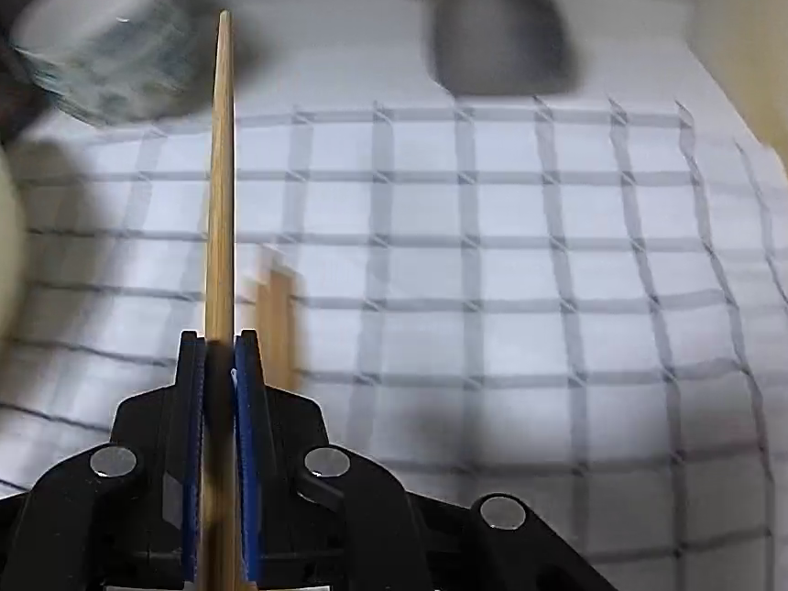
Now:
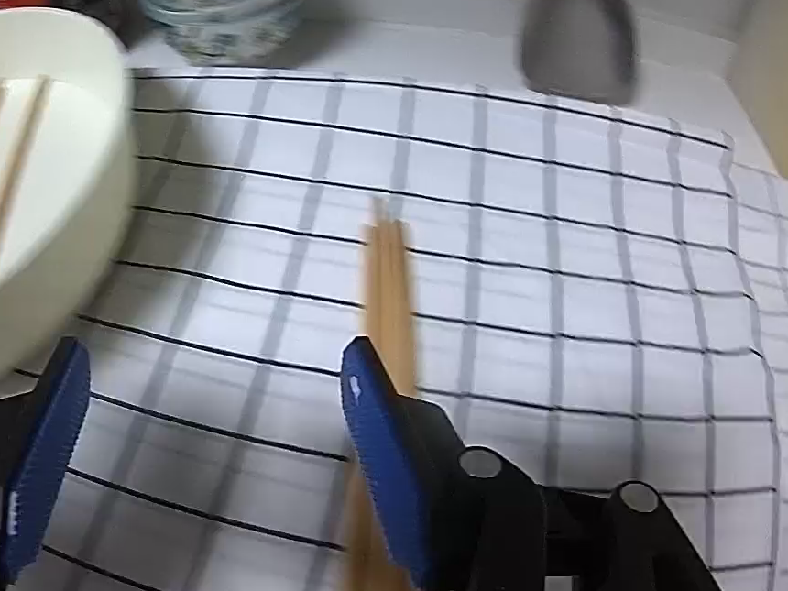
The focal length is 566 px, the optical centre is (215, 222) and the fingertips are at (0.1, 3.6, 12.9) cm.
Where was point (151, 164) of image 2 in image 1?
[44, 238]
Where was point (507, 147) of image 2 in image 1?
[415, 167]
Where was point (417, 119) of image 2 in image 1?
[313, 153]
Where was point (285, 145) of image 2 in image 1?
[171, 202]
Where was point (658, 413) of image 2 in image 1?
[610, 463]
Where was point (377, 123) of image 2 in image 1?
[267, 164]
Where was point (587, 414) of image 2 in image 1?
[517, 475]
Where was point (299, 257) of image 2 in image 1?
[182, 320]
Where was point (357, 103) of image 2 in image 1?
[246, 146]
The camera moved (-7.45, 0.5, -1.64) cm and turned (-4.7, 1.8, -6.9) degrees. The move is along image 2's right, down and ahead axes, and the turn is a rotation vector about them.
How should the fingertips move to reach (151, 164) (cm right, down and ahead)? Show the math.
Same point in image 1: (44, 238)
Lens distortion: small
With the camera's turn undone = (44, 238) rotated by (4.7, -1.8, 6.9) degrees = (26, 170)
Parallax in x = 26 − 151 = -125 px
Pixels from centre = 26 − 215 = -189 px
Depth = (focal length × move right − pixels from centre × move ahead) / parallax = (566 × (-7.45) − (-189) × (-1.64)) / (-125) = (-4216.7 − 309.96) / (-125) = -4526.66 / (-125) = 36.2 cm
Right of the camera = (x − centre x) × depth / focal length = (151 − 215) × 36.2 / 566 = -4.1 cm
Down from the camera = (y − centre y) × depth / focal length = (164 − 222) × 36.2 / 566 = -3.7 cm
Offset = (right, down, depth) − fingertips = (-4.1, -3.7, 36.2) − (0.1, 3.6, 12.9) = (-4.2, -7.3, 23.3) cm
If I closed now, would that point be between the fingertips? no
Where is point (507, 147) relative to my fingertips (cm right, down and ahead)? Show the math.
Same point in image 1: (415, 167)
Lens distortion: too large to triangulate
Estimated depth ≈ 31.0 cm
Right of the camera ≈ 17.8 cm
Down from the camera ≈ -4.5 cm
Offset = (right, down, depth) − fingertips = (17.8, -4.5, 31.0) − (0.1, 3.6, 12.9) = (17.7, -8.1, 18.1) cm
If I closed now, would that point be between the fingertips? no
